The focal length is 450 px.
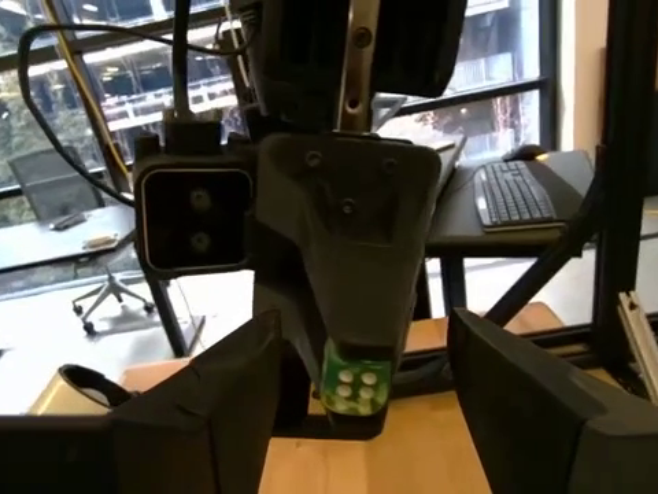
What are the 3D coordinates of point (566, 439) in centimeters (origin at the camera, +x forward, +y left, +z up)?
(6.2, -3.3, -2.7)

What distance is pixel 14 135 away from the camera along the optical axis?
3.025 m

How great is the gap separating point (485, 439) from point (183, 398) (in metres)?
0.059

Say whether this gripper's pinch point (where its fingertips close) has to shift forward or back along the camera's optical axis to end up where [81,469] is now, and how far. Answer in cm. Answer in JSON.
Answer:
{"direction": "back", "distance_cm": 7.3}

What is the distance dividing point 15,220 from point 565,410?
155.99 inches

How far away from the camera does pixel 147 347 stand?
105.05 inches

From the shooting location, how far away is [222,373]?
0.071 metres

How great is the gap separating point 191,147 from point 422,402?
569 mm

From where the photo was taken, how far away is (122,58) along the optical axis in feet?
9.363

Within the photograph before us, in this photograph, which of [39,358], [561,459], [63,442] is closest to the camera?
[63,442]

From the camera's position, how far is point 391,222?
15.3 centimetres

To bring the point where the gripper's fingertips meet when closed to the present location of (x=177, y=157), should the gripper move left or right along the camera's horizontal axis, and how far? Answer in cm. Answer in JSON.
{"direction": "left", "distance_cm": 6.8}

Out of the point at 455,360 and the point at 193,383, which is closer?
the point at 193,383

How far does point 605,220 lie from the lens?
1.701 ft

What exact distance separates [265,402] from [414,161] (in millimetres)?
100

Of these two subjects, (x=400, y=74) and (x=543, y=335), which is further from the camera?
(x=543, y=335)

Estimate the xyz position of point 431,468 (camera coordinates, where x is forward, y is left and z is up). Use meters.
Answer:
(0.537, -0.124, -0.270)

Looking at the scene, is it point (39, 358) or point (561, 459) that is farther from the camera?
point (39, 358)

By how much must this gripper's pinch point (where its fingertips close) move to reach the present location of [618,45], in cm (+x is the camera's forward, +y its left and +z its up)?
(32.4, -27.3, 21.5)

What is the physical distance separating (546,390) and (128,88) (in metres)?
3.341

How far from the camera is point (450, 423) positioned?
1.968ft

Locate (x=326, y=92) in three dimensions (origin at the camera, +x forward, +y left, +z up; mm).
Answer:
(171, 1, 59)

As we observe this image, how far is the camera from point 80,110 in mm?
3000

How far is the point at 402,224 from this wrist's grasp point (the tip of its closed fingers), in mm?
54

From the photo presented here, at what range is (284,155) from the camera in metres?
0.157

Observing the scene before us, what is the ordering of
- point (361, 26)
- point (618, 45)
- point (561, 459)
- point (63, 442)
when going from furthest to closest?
point (618, 45) > point (361, 26) > point (561, 459) > point (63, 442)
